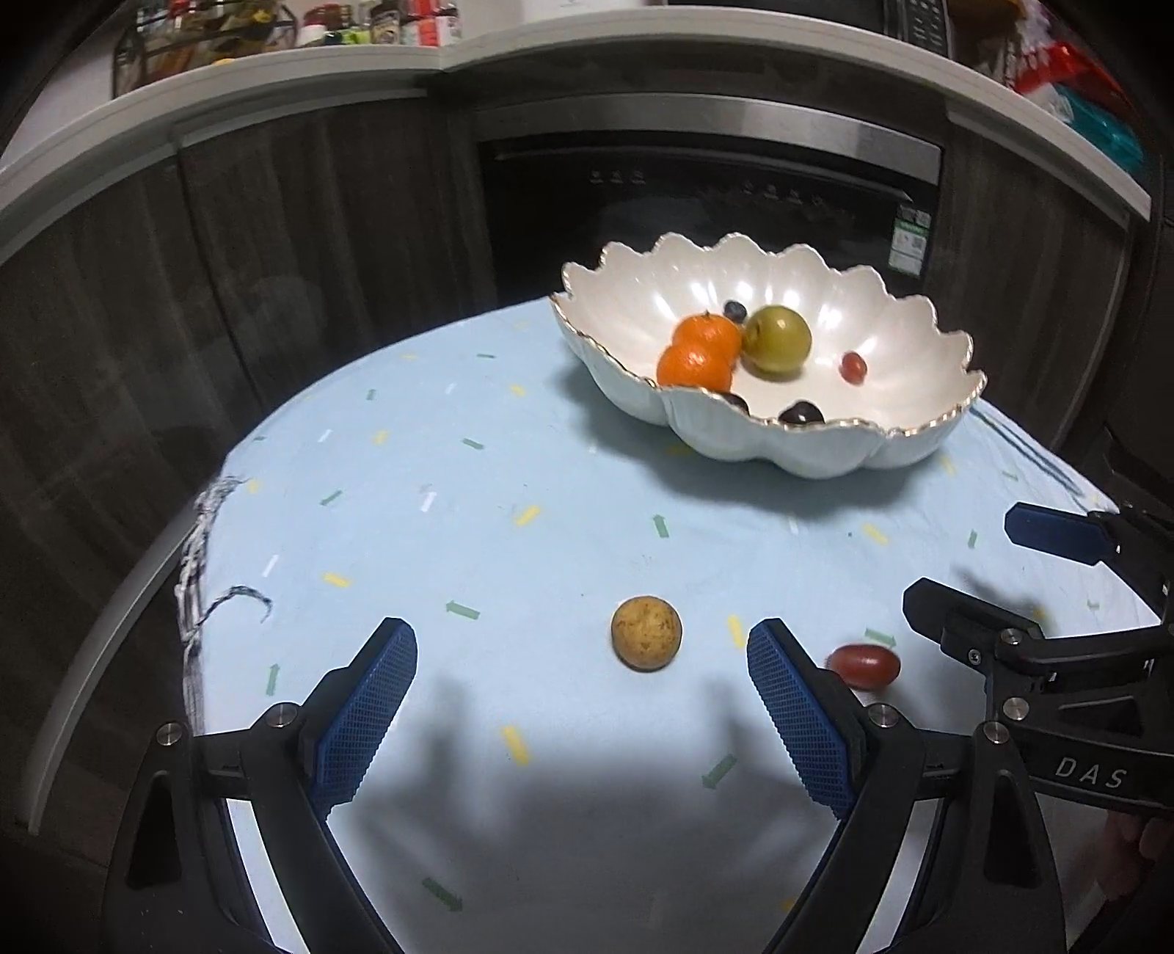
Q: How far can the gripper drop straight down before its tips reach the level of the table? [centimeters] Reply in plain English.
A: The fingertips are 4.1 centimetres off the table.
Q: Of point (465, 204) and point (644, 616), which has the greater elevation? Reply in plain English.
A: Of point (465, 204) and point (644, 616), point (465, 204) is higher.
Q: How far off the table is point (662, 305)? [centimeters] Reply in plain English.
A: Measured up from the table, point (662, 305) is at 2.6 centimetres.
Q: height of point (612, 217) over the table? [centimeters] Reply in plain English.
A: Measured up from the table, point (612, 217) is at 5.4 centimetres.
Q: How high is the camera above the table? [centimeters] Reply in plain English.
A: The lens's height over the table is 15.8 centimetres.
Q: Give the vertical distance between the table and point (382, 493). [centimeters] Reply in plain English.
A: Relative to the table, the height of point (382, 493) is 0.0 centimetres.
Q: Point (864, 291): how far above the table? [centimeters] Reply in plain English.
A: Point (864, 291) is 6.2 centimetres above the table.
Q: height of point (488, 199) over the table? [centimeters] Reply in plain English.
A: Measured up from the table, point (488, 199) is at 8.4 centimetres.
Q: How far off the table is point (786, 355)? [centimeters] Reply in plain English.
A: Measured up from the table, point (786, 355) is at 3.2 centimetres.
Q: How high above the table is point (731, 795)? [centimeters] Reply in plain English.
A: Point (731, 795) is 0.0 centimetres above the table.
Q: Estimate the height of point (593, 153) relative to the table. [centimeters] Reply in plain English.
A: Measured up from the table, point (593, 153) is at 14.4 centimetres.
